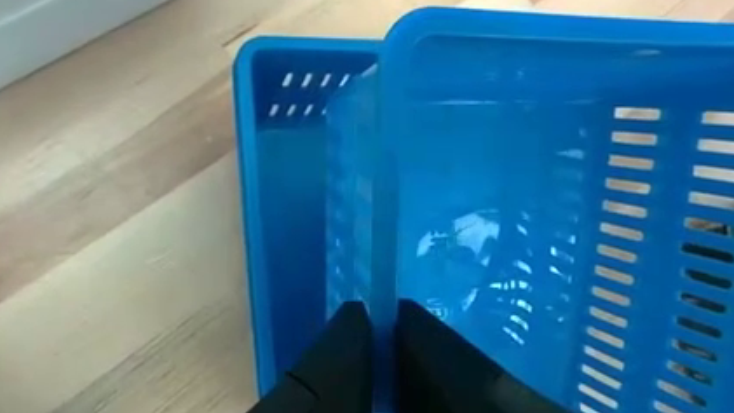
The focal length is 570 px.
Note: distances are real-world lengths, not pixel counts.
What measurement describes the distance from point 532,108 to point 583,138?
19mm

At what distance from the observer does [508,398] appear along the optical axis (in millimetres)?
68

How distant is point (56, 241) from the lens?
204 millimetres

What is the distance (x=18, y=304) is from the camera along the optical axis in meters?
0.197

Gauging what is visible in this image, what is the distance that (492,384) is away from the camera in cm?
7.2

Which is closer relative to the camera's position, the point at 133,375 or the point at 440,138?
the point at 440,138

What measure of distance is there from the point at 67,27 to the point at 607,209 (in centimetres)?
18.6

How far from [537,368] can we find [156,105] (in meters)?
0.172

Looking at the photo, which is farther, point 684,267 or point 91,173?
point 91,173

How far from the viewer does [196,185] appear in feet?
0.740

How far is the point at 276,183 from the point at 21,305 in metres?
0.106

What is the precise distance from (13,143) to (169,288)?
0.262 feet

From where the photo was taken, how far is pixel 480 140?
169 millimetres

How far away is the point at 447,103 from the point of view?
16.4 centimetres

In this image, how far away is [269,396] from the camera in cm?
6.7

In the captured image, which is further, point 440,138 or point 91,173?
point 91,173

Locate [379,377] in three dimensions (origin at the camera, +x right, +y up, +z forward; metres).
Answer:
(0.002, -0.028, 0.093)

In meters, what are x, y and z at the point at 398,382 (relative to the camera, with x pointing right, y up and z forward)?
(0.005, -0.028, 0.088)

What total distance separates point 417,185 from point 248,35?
0.398 ft

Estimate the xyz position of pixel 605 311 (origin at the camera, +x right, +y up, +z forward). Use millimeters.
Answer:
(73, -32, 178)

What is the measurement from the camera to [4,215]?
0.649ft
